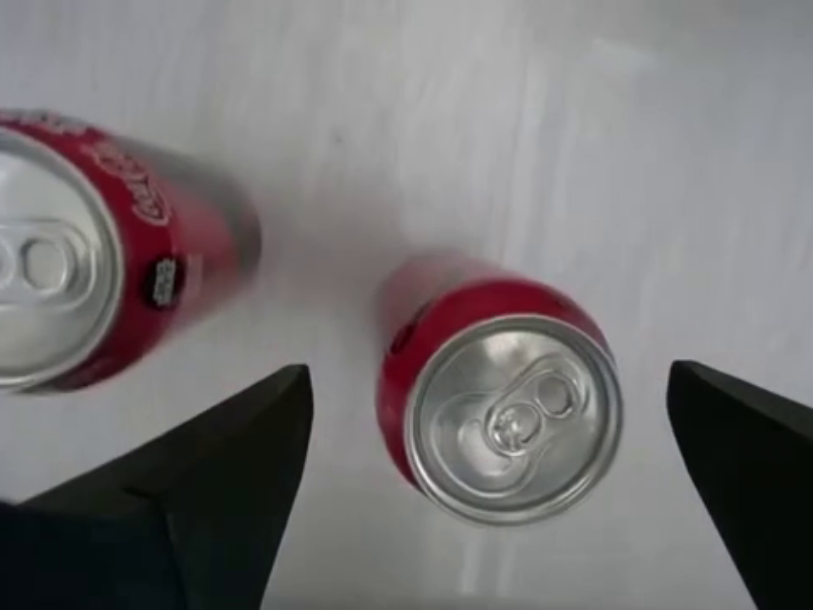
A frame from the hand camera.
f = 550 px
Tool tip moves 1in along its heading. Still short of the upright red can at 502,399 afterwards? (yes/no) no
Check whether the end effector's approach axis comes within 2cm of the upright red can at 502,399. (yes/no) yes
